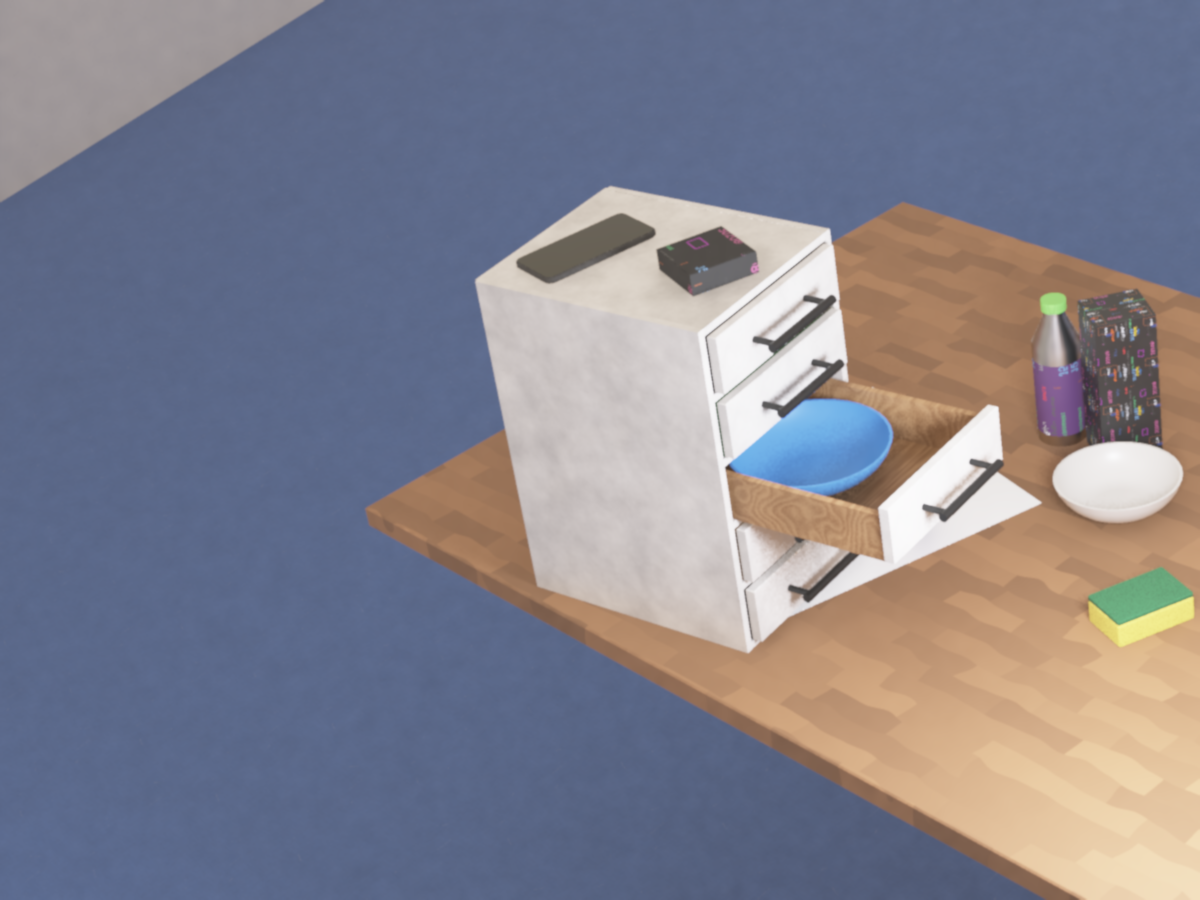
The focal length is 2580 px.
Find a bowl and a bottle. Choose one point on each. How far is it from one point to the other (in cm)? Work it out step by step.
Bowl: at (1118, 481), depth ≈ 304.8 cm
Bottle: at (1058, 375), depth ≈ 309.1 cm
Offset in the image plane ≈ 14.2 cm
Depth offset = 309.1 - 304.8 = 4.3 cm
Total distance = sqrt(offset in the image plane^2 + depth offset^2) = sqrt(14.2^2 + 4.3^2) = 14.8 cm
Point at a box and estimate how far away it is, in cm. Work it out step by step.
Location: (707, 260)
Opposite edges: (667, 275), (747, 246)
Apparent span = sqrt((747 - 667)^2 + (275 - 246)^2) = 85 px
True span ≈ 9.2 cm
Distance = focal length * true span / apparent span = 2580 * 9.2 / 85 = 279.2 cm
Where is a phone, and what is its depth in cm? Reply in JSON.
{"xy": [585, 248], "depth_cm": 286.0}
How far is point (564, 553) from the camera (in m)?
2.996
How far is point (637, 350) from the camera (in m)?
2.741
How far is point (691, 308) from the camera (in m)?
2.719
